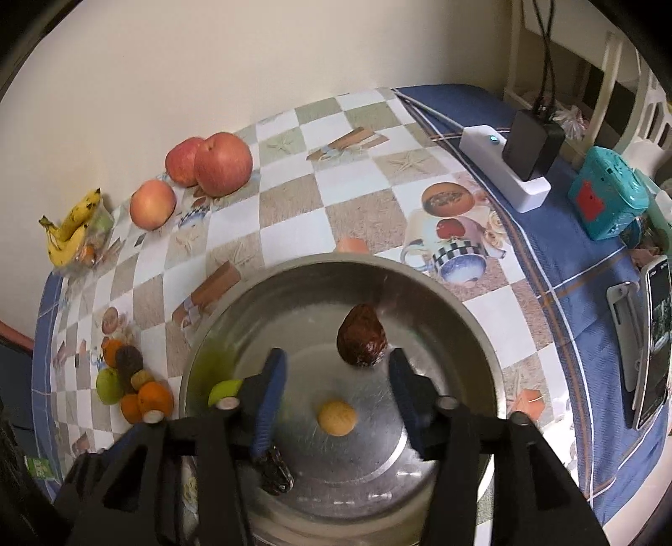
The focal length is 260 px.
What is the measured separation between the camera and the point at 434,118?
0.916ft

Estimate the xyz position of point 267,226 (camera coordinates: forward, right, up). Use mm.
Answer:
(240, -66, 61)

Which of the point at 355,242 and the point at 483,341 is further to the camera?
the point at 355,242

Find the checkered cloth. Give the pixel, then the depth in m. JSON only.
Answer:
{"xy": [357, 202], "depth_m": 0.229}

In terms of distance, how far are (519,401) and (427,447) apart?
0.142m

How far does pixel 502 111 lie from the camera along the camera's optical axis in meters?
0.276

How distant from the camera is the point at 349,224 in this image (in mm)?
223

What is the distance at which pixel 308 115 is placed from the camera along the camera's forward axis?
0.316 m

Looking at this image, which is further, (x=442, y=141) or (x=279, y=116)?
(x=279, y=116)

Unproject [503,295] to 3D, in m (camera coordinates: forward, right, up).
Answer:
(0.178, 0.137, -0.006)

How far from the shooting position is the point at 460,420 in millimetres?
65

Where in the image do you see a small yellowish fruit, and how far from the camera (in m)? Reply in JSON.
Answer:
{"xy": [337, 417], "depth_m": 0.152}

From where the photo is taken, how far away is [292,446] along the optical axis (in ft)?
0.549

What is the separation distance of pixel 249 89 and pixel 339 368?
1.337 ft

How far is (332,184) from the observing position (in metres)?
0.244

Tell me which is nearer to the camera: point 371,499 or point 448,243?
point 371,499

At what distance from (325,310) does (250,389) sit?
0.121 m

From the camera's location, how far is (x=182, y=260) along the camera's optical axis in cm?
25.3

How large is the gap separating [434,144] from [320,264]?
0.215 metres
